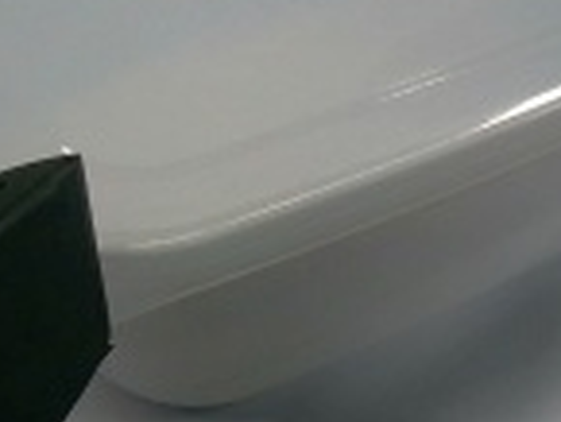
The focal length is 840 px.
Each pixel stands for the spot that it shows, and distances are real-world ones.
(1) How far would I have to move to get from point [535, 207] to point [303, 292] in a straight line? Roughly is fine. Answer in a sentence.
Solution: The distance of point [535, 207] from point [303, 292] is about 2 in.
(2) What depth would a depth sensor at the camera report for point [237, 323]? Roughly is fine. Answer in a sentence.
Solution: In camera coordinates, point [237, 323] has a depth of 5 in.
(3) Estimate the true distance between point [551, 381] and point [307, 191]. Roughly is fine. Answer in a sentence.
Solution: A string stretched from point [551, 381] to point [307, 191] would measure 3 in.
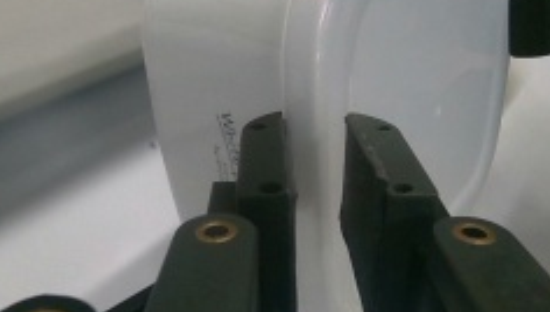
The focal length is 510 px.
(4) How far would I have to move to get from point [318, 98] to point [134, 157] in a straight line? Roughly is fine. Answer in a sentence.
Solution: The distance of point [318, 98] from point [134, 157] is about 5 in.
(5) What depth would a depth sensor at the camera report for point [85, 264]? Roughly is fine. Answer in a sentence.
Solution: In camera coordinates, point [85, 264] has a depth of 8 in.
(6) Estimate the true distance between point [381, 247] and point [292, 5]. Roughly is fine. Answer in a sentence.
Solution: A string stretched from point [381, 247] to point [292, 5] would measure 2 in.
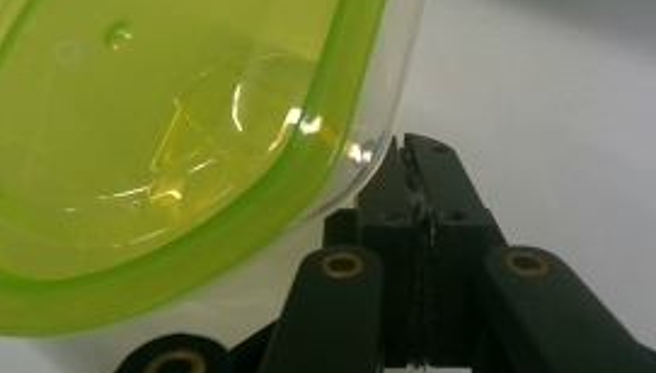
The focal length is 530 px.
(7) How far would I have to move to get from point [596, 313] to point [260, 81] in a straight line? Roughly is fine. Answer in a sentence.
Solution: The distance of point [596, 313] from point [260, 81] is about 4 in.
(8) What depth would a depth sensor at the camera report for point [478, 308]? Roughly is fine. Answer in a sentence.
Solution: In camera coordinates, point [478, 308] has a depth of 3 in.
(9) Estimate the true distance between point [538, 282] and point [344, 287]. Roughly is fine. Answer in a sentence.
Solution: A string stretched from point [538, 282] to point [344, 287] would measure 1 in.
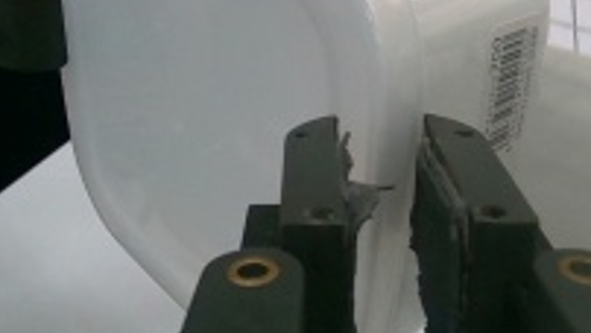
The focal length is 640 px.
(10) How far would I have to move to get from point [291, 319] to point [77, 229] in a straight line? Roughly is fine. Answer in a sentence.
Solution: The distance of point [291, 319] from point [77, 229] is about 17 in.
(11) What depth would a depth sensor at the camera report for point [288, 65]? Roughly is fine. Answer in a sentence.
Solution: In camera coordinates, point [288, 65] has a depth of 5 in.
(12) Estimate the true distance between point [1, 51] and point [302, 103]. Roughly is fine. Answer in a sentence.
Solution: A string stretched from point [1, 51] to point [302, 103] would measure 4 in.
